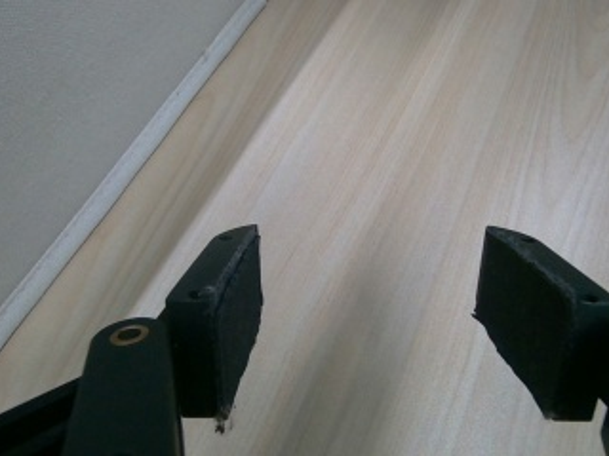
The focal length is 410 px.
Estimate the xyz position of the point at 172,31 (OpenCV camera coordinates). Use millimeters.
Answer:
(-55, -82, 175)

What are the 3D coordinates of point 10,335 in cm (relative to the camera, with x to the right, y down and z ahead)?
(-11.0, 4.1, 16.3)

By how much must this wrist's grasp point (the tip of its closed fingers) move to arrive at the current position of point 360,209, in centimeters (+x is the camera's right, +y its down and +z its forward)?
(0.7, -1.6, 6.8)

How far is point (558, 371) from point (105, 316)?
6.15 inches

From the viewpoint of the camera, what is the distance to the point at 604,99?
199 mm

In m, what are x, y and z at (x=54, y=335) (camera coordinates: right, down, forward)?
(-0.095, 0.041, 0.165)

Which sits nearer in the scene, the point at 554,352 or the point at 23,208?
the point at 554,352

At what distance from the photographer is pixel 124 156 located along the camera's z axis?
0.600 ft

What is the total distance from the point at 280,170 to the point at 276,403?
0.098 metres

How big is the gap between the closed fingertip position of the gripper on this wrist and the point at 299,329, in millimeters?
63

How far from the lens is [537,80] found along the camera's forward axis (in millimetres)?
204

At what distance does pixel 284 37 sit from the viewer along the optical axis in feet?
0.715

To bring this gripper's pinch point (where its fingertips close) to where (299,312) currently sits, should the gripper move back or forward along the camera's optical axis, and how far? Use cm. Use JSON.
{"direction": "forward", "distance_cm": 5.3}

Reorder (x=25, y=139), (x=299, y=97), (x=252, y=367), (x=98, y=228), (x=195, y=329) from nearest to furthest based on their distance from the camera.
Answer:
(x=195, y=329), (x=25, y=139), (x=252, y=367), (x=98, y=228), (x=299, y=97)

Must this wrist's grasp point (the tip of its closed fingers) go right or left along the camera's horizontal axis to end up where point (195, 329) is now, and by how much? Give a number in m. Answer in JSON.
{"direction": "left", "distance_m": 0.036}

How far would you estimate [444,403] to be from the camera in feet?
0.495

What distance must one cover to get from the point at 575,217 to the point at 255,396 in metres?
0.156

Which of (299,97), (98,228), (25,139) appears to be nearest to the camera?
(25,139)

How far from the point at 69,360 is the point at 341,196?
125 mm

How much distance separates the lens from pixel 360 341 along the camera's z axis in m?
0.160

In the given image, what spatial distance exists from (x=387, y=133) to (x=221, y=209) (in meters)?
0.085

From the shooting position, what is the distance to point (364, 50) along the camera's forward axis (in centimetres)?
21.4

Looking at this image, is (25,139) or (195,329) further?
(25,139)

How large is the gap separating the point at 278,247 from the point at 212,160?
5.3cm

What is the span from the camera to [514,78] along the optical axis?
0.205 m

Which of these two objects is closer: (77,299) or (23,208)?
(23,208)

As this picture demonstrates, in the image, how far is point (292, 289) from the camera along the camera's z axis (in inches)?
6.63
